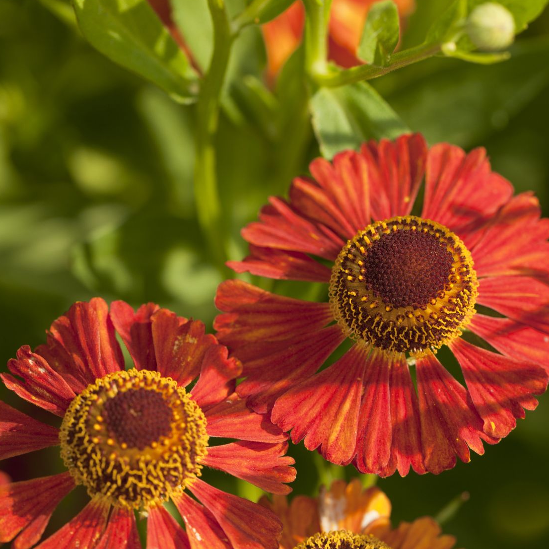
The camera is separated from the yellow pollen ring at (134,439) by 17.4 cm.
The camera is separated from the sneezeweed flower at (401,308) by 19.1 cm.
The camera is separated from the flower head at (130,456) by 17.4 cm.
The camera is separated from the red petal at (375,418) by 18.4 cm.
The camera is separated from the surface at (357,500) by 18.8 cm.
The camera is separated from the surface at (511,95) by 22.4 cm.
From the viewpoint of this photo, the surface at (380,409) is 18.6 cm away.
